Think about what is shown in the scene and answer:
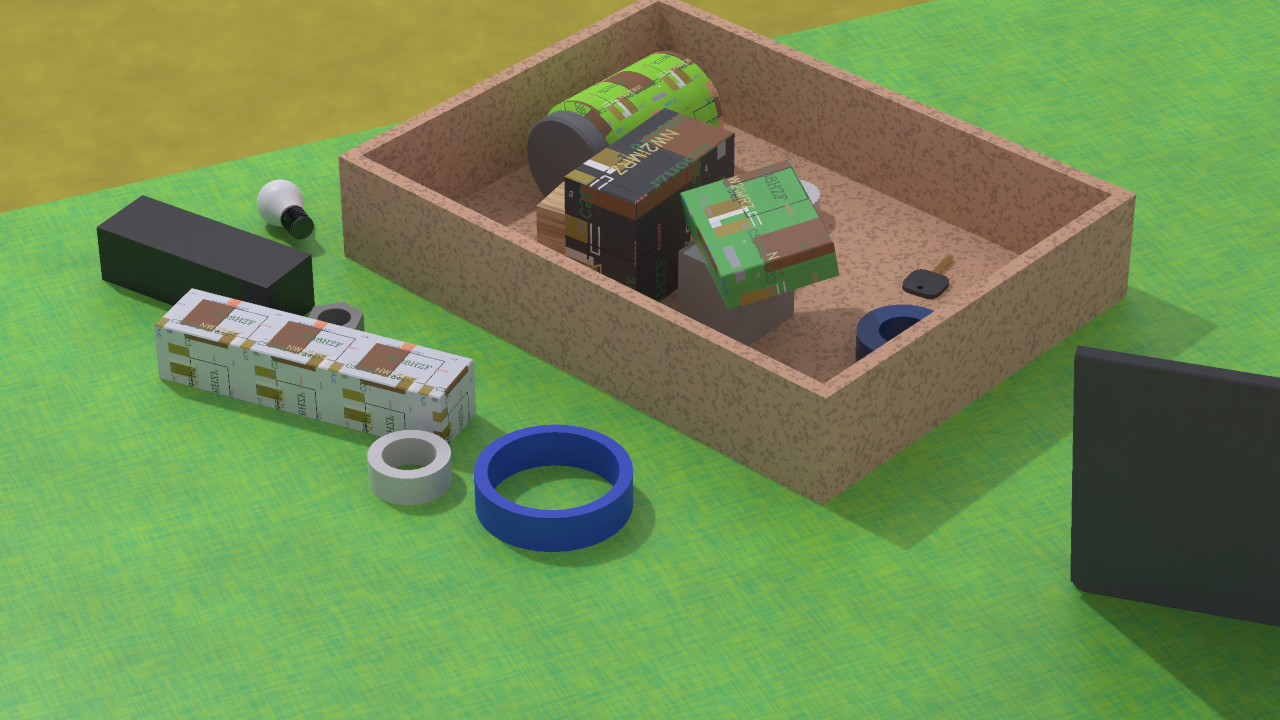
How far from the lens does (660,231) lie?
207.1cm

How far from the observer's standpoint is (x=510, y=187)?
2.22 meters

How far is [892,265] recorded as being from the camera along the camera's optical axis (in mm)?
2135

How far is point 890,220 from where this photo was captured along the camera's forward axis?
2.18 metres

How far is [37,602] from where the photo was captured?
1.85 meters

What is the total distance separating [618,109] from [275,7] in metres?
1.63

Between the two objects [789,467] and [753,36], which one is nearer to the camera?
[789,467]

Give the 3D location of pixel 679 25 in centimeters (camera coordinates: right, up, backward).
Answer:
(2.7, 22.8, -227.6)

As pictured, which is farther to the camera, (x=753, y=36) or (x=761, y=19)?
(x=761, y=19)

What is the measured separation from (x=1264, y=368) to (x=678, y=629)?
44.1 cm

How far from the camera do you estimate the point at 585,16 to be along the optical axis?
3.70 m

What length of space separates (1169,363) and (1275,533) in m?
0.14

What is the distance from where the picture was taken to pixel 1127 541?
181.1cm

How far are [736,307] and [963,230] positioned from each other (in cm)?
22.9

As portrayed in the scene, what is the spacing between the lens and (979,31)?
2.40 meters

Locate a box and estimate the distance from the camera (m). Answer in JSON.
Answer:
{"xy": [313, 367], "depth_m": 1.977}

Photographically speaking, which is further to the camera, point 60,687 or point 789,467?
point 789,467

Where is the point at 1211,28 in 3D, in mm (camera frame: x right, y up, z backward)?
(411, 238, -2403)
